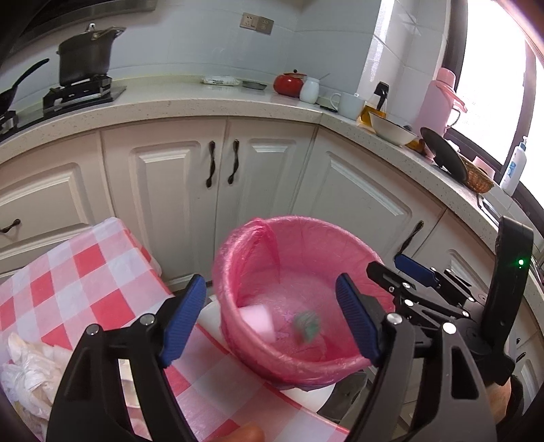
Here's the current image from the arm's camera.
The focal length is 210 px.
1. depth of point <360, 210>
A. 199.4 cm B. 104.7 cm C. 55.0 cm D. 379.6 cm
C
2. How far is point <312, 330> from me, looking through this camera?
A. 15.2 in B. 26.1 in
A
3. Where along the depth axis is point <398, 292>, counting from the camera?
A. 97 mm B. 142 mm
B
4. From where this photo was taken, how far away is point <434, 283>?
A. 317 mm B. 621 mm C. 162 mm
C
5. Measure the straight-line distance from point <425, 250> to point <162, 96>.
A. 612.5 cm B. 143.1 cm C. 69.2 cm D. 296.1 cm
C
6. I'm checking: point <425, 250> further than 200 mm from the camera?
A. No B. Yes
B
